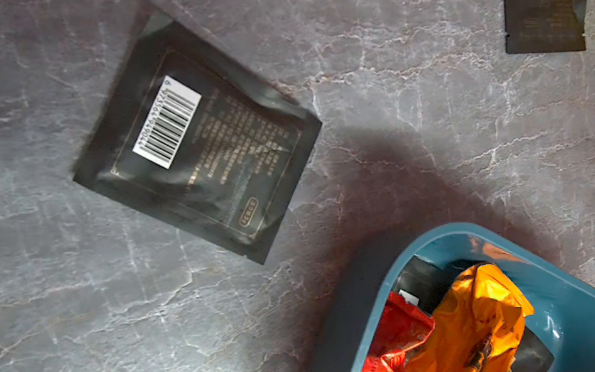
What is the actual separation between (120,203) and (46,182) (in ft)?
0.09

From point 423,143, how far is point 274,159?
0.327ft

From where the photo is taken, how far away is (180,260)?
0.716 ft

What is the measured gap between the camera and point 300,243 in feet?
0.78

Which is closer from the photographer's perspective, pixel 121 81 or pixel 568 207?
pixel 121 81

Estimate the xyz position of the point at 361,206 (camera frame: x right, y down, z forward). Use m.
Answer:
(0.039, 0.012, 0.251)

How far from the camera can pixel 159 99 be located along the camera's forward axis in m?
0.21

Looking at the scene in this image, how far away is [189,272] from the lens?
219mm

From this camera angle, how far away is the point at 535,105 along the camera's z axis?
0.30 meters

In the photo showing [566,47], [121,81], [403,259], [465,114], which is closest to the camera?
[403,259]

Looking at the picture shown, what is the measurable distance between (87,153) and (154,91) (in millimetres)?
38

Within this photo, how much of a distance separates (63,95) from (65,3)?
34 millimetres

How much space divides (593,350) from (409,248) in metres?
0.22

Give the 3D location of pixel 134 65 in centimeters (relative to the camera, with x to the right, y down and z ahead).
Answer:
(-6.8, -4.7, 21.2)

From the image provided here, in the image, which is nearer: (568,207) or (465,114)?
(465,114)

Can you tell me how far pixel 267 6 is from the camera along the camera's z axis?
23.4 cm

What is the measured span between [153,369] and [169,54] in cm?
13.9

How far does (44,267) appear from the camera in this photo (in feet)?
0.66

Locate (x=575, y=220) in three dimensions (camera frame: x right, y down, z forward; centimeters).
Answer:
(23.5, 2.6, 32.1)

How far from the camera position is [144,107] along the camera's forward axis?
0.21 metres

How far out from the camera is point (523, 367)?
9.98 inches

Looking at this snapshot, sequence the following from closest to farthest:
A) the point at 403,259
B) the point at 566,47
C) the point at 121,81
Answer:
the point at 403,259 → the point at 121,81 → the point at 566,47

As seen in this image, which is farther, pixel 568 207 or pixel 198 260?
pixel 568 207
